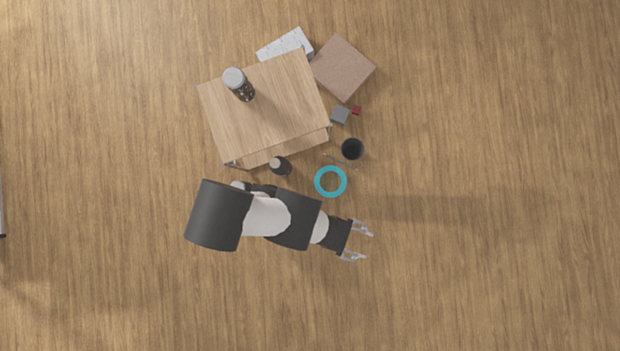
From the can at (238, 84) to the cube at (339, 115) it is 0.5m.
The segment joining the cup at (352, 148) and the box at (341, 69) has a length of 0.3m.
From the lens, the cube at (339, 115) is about 1.2m away.
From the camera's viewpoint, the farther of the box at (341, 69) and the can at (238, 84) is the box.
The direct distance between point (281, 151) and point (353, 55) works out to 0.4m.
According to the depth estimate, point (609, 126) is 1.2m from the camera.
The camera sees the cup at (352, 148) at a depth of 1.3m.
